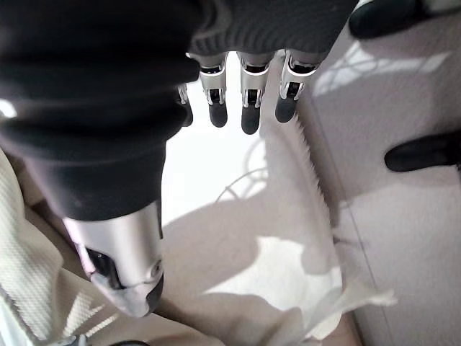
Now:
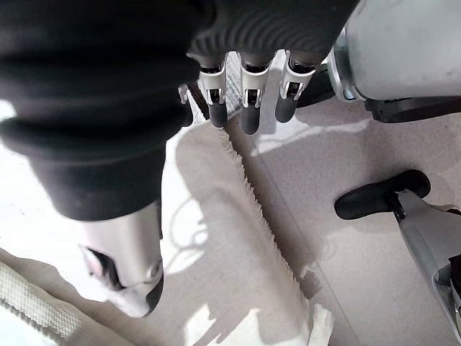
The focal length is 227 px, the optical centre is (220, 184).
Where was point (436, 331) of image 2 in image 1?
out of view
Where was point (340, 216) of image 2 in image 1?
[389, 168]
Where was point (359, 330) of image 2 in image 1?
[382, 283]
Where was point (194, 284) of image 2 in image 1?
[239, 206]
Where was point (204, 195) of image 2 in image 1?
hidden
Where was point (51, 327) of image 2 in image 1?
hidden
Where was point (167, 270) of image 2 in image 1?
[216, 189]
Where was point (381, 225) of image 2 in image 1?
[432, 181]
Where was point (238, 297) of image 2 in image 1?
[276, 226]
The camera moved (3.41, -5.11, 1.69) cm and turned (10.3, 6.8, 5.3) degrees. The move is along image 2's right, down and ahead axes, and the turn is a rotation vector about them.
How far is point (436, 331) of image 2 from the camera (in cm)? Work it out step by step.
Same point in image 1: out of view, so can't triangulate
Estimated depth ~ 67.2 cm
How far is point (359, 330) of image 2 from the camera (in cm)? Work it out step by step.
Same point in image 1: (382, 283)
Lens distortion: small
With the camera's turn undone = (382, 283) rotated by (-10.3, -6.8, -5.3) degrees = (367, 311)
Disparity in y = 311 - 330 = -19 px
Pixels from centre = 311 - 184 = 127 px
Depth = (focal length * move down - pixels from centre * move ahead) / disparity = (227 * (-5.11) - 127 * 1.69) / (-19) = (-1159.97 - 214.63) / (-19) = -1374.6 / (-19) = 72.3 cm
